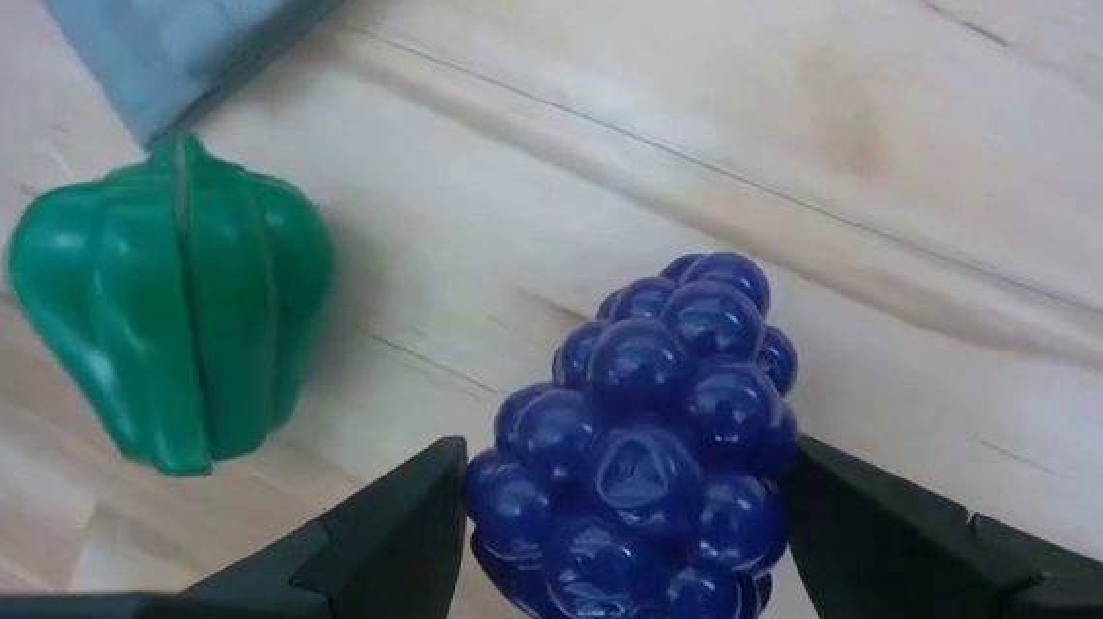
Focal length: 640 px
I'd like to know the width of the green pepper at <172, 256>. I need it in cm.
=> ~4.6 centimeters
